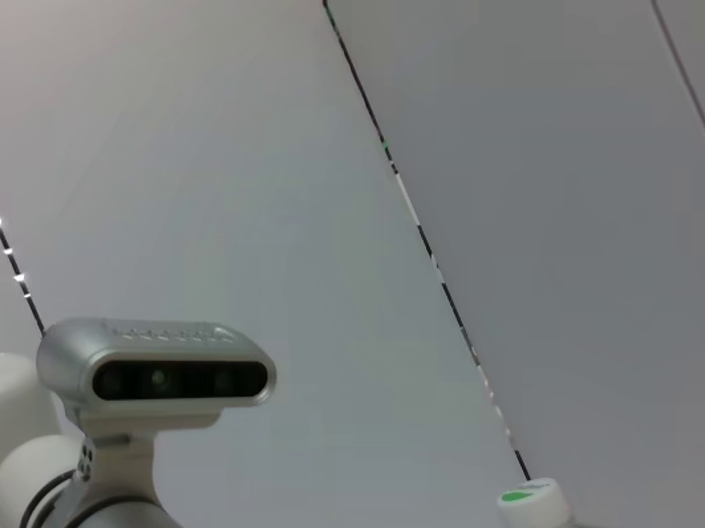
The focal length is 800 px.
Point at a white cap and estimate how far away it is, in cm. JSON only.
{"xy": [535, 507], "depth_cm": 37.3}
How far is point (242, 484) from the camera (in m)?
0.798
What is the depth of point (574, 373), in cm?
71.8
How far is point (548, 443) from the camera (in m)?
0.807
